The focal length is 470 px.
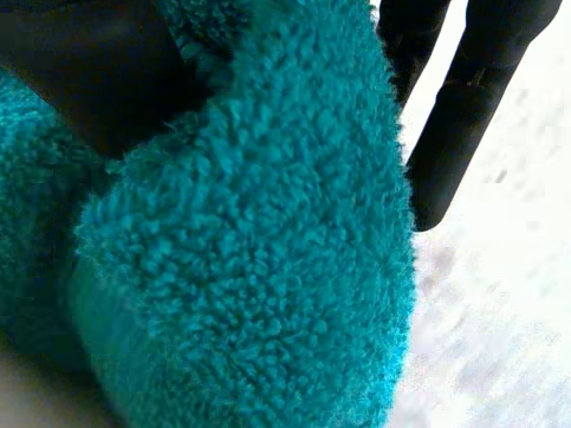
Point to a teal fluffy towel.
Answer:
(245, 268)

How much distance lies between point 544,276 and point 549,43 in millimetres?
259

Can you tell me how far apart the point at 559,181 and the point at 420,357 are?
0.244 meters

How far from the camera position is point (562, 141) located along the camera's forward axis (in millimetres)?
513

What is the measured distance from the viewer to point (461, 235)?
508mm

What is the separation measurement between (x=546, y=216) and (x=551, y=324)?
0.376 feet

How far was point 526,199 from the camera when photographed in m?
0.509

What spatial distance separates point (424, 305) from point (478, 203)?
12.5cm

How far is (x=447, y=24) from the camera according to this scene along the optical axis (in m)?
0.530

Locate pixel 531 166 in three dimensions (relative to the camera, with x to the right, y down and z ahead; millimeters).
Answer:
(269, -52, 512)

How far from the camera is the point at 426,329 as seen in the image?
0.501m

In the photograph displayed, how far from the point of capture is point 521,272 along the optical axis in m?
0.502

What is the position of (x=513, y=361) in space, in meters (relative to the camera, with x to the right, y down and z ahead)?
(0.242, 0.156, 0.494)

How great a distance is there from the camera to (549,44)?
1.718 feet

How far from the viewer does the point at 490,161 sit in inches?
20.27
